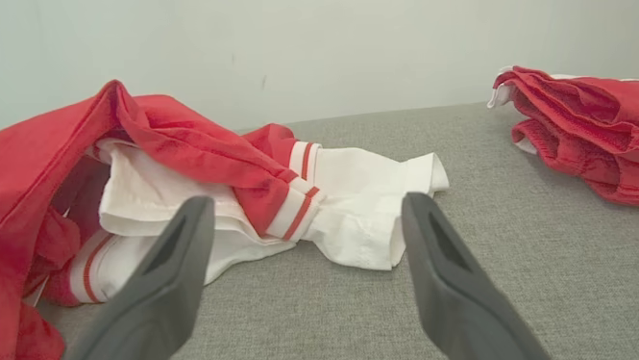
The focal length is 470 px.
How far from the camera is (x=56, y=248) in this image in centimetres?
23.8

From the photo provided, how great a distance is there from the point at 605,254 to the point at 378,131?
0.214 meters

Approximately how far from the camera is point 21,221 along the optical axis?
0.216 metres

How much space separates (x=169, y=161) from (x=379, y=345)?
0.137 meters

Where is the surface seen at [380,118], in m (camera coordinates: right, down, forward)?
(0.058, -0.058, 0.443)

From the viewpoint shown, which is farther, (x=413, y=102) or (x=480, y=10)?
(x=413, y=102)

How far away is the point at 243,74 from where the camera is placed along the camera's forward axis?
24.24 inches

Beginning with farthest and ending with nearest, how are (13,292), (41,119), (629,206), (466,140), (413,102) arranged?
(413,102), (466,140), (629,206), (41,119), (13,292)

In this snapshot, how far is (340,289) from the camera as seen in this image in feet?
0.806

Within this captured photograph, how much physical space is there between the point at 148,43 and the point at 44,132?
415 mm

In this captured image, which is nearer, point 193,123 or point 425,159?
point 193,123

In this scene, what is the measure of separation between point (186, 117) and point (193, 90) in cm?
39.1

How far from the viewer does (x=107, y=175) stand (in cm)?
25.8

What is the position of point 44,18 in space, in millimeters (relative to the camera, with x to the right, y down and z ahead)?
(-347, -204, 600)

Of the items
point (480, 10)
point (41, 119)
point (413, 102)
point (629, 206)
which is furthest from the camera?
point (413, 102)

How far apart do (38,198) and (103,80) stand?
0.468 metres

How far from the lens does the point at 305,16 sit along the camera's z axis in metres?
0.578

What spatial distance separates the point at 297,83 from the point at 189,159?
0.395 meters

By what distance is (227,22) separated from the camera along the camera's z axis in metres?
0.587

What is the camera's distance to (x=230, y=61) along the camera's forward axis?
0.609 m

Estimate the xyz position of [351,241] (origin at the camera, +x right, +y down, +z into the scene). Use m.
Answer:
(0.017, 0.032, 0.246)

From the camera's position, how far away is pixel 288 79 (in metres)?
0.615

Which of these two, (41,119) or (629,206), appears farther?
(629,206)
